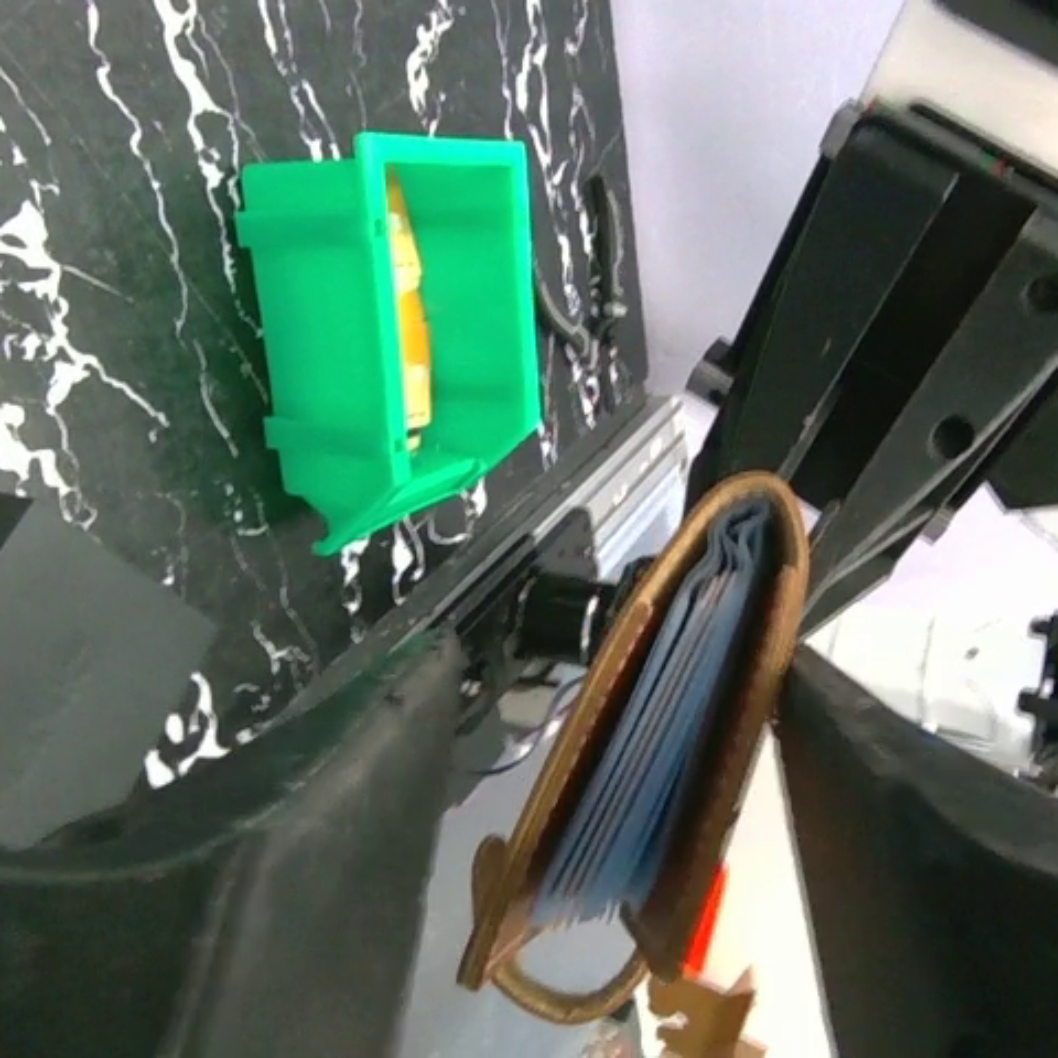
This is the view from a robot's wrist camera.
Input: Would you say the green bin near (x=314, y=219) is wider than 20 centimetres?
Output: No.
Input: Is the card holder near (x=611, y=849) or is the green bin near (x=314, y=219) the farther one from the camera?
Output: The green bin.
